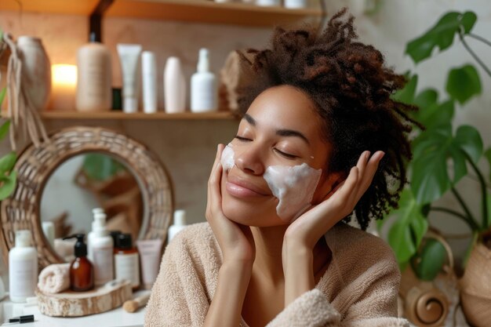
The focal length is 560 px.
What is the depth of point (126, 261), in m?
1.395
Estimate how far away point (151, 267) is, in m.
1.439
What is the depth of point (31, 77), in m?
1.352
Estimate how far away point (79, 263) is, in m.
1.312
